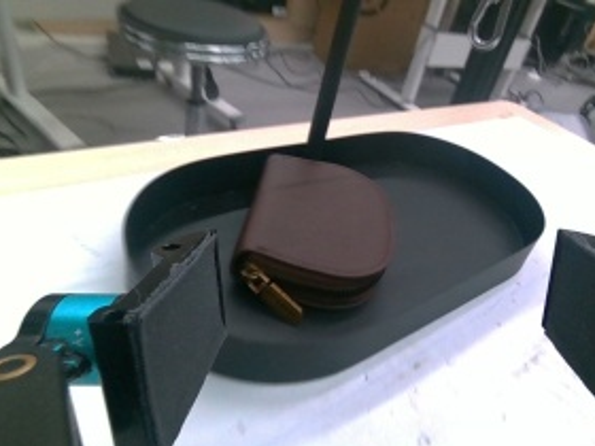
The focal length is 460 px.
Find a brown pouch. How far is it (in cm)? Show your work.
Position in the image: (315, 247)
Edges: (248, 219), (386, 268)
Apparent span = √((386 - 248)² + (268 - 219)²) = 146 px
True span ≈ 7.9 cm
Distance = focal length · true span / apparent span = 460 · 7.9 / 146 = 24.9 cm
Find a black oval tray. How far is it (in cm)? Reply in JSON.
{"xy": [468, 213], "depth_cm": 37.2}
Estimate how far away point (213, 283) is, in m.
0.10
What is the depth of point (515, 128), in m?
0.56
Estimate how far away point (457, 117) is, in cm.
54.6
